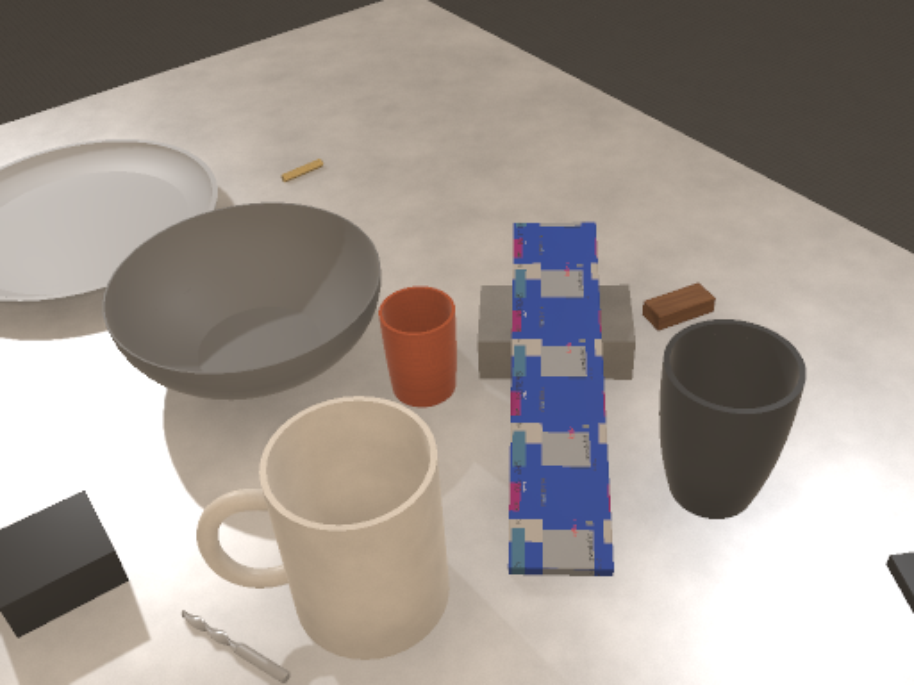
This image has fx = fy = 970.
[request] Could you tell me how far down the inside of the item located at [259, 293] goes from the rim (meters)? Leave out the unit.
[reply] 0.056
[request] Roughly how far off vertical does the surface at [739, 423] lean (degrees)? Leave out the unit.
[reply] 0
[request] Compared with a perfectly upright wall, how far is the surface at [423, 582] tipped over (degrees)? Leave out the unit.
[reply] 0
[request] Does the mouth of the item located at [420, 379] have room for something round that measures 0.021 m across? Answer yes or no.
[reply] Yes
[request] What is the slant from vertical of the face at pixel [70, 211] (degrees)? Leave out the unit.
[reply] 90
